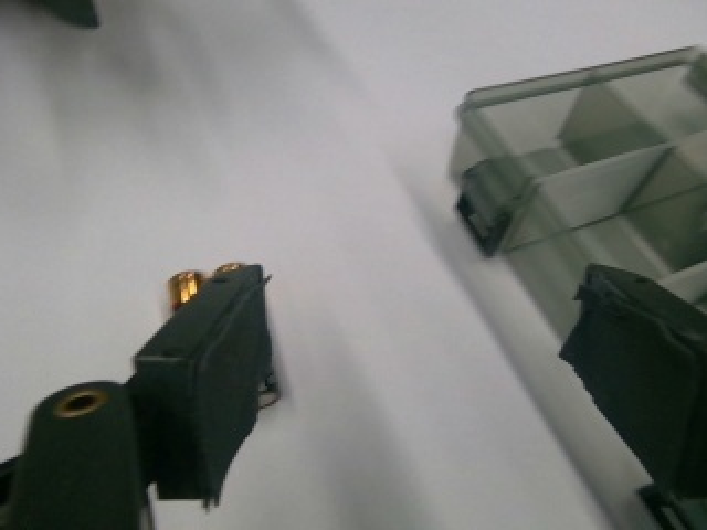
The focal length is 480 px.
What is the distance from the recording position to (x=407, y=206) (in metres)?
0.207

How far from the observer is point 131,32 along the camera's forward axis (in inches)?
10.41

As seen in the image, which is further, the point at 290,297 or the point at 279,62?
the point at 279,62

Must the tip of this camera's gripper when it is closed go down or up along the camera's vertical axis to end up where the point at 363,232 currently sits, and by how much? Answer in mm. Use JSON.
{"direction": "up", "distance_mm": 20}

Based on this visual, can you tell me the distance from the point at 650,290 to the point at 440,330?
9.7cm

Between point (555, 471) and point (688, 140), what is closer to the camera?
point (555, 471)

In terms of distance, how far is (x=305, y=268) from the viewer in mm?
187

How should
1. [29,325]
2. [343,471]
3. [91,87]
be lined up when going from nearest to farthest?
[343,471] → [29,325] → [91,87]

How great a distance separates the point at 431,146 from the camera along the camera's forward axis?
229 mm

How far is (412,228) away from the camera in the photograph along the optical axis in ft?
0.656

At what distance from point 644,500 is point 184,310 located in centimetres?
14.2

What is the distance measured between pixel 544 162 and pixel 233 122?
149mm

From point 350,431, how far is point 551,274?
86mm

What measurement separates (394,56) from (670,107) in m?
0.148

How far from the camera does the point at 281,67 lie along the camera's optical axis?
10.06 inches

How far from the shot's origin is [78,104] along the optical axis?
9.08 inches

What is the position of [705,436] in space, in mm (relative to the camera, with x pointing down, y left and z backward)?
(24, -50, -65)

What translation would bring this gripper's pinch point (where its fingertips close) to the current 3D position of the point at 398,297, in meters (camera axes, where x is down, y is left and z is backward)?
(0.006, -0.002, -0.070)

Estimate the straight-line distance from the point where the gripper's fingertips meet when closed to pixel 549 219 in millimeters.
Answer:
68

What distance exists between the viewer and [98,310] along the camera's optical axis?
0.566 ft

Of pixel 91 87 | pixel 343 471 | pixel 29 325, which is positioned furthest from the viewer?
pixel 91 87

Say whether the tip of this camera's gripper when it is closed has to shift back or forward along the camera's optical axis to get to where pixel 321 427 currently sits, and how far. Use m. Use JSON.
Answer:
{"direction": "forward", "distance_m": 0.042}

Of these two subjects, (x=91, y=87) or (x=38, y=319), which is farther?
(x=91, y=87)

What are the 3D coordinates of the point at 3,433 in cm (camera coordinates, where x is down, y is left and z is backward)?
(5.1, 10.5, -14.9)

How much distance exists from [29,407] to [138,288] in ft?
0.161

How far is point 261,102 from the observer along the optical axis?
239 millimetres

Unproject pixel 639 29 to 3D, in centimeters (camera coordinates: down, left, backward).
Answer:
(-15.4, -18.7, -30.1)
